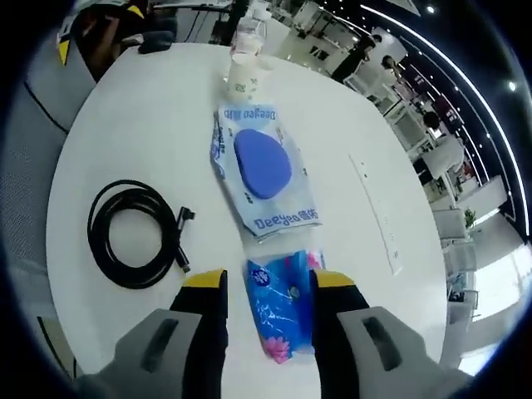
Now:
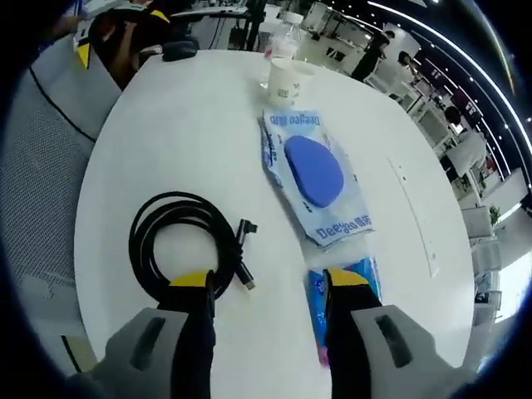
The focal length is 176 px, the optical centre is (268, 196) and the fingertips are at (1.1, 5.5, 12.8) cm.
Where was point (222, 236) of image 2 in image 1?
[165, 222]
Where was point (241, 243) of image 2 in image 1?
[180, 229]
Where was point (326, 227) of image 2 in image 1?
[265, 218]
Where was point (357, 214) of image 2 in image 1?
[302, 207]
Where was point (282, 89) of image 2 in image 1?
[239, 83]
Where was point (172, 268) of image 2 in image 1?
[124, 252]
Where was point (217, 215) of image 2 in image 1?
[162, 203]
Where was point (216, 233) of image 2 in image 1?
[161, 219]
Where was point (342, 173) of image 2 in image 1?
[290, 166]
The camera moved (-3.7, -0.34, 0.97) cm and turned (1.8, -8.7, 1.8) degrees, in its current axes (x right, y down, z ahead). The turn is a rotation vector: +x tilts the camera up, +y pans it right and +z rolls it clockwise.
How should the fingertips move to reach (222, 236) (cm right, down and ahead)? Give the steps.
Same point in image 1: (165, 222)
Lens distortion: too large to triangulate
Depth by eye ≈ 15.8 cm
Right of the camera ≈ -4.4 cm
Down from the camera ≈ 3.8 cm
Offset = (right, down, depth) − fingertips = (-4.4, 3.8, 15.8) − (1.1, 5.5, 12.8) = (-5.5, -1.7, 3.0) cm
Between the fingers? no
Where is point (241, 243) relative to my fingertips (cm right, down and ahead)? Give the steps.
Same point in image 1: (180, 229)
Lens distortion: too large to triangulate
Depth by eye ≈ 15.8 cm
Right of the camera ≈ -2.5 cm
Down from the camera ≈ 4.4 cm
Offset = (right, down, depth) − fingertips = (-2.5, 4.4, 15.8) − (1.1, 5.5, 12.8) = (-3.6, -1.1, 3.0) cm
Between the fingers? no
